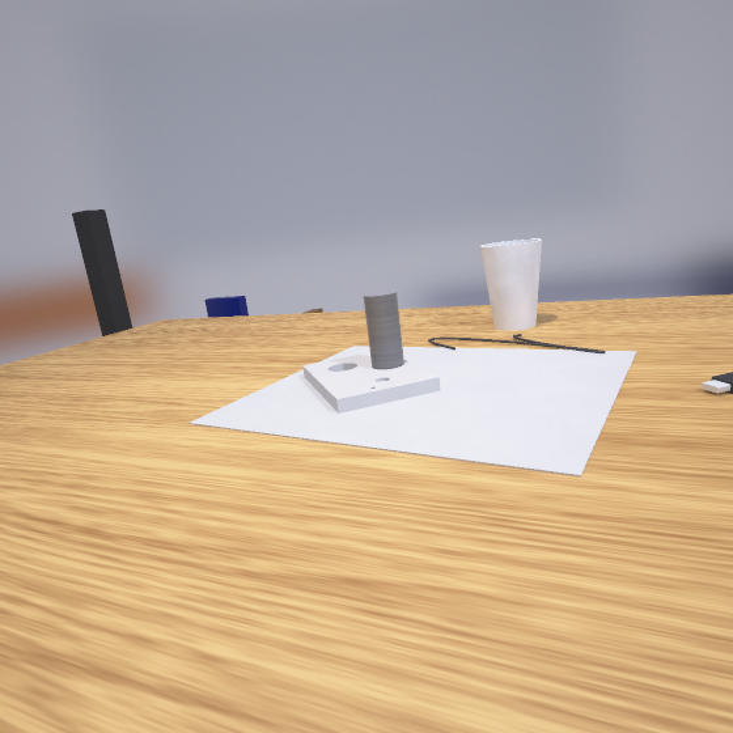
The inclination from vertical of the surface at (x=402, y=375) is 90°.
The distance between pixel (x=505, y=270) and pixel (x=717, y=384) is 29 cm.
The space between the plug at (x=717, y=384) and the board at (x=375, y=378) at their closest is 19 cm.
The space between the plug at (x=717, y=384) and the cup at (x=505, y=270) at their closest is 27 cm.
